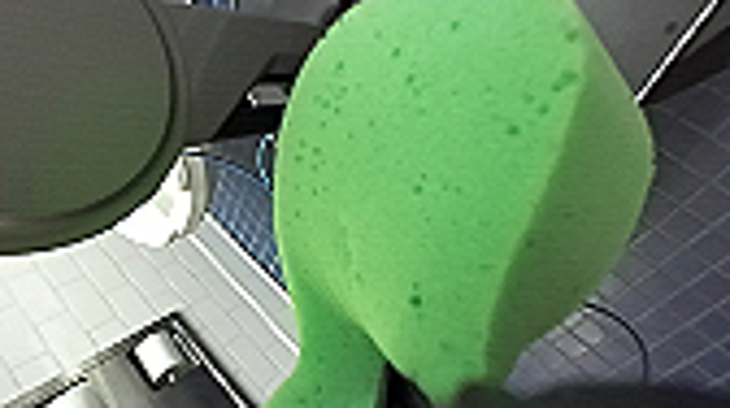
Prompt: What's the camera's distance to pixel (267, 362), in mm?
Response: 1078

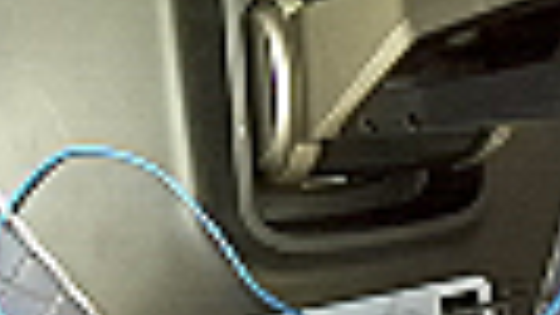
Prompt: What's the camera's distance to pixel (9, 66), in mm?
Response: 360

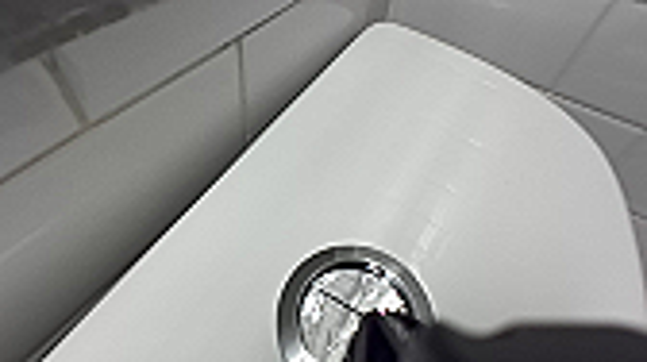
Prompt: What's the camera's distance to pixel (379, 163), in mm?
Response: 194

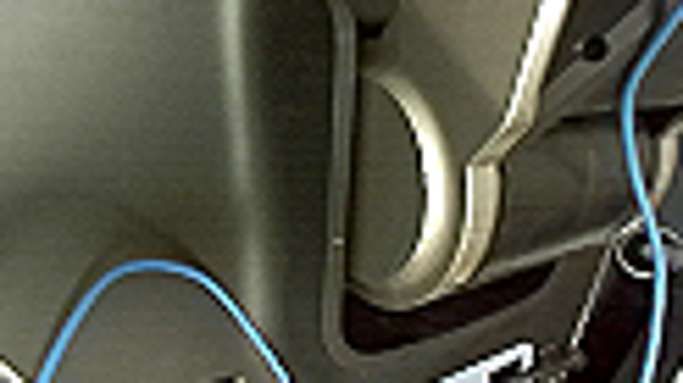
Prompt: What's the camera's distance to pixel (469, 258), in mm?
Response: 207

